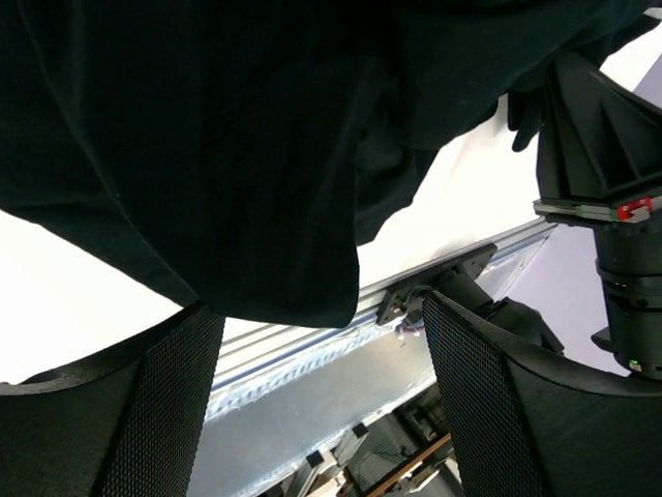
[INFO] farther from lens, the spot at (143, 300) or the spot at (401, 346): the spot at (401, 346)
[INFO] depth to the spot at (349, 377): 583 millimetres
[INFO] further back: the spot at (601, 117) or the spot at (621, 462): the spot at (601, 117)
[INFO] the spot at (270, 384) camera distance: 437 millimetres
